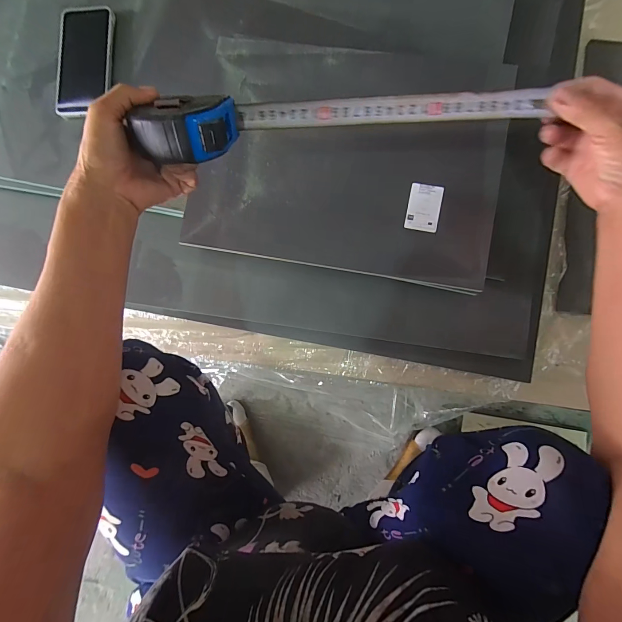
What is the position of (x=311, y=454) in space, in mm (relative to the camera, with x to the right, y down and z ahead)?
(0, 270, 631)

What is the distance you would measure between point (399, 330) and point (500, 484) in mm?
256

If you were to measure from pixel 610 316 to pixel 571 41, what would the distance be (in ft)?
1.411

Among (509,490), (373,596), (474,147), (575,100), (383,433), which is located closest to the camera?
(373,596)

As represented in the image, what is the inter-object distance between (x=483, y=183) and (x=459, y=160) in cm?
4.2

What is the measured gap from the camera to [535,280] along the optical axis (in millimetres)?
453

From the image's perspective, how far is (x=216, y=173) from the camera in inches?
17.86

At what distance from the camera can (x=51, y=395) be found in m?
0.229

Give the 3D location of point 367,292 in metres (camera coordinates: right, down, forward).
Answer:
(0.082, -0.027, 0.486)

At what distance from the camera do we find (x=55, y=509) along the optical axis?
20.6 centimetres

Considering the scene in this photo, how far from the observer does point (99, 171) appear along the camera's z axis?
0.273 meters

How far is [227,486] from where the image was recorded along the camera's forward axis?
0.354 meters

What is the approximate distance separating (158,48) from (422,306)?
0.530 m

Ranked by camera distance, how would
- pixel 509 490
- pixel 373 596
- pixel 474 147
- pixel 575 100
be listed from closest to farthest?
pixel 373 596 < pixel 509 490 < pixel 575 100 < pixel 474 147

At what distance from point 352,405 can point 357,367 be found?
6.27 inches

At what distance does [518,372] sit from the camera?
44.8 cm

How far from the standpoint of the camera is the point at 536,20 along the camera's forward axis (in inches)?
17.59

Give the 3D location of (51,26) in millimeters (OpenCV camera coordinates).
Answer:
(-379, -415, 489)

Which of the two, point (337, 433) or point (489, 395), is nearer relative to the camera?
point (489, 395)

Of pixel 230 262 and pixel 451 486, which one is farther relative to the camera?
pixel 230 262

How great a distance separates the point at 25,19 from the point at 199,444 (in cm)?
67.3

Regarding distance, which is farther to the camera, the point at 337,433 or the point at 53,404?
the point at 337,433

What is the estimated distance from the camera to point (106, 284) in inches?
10.93
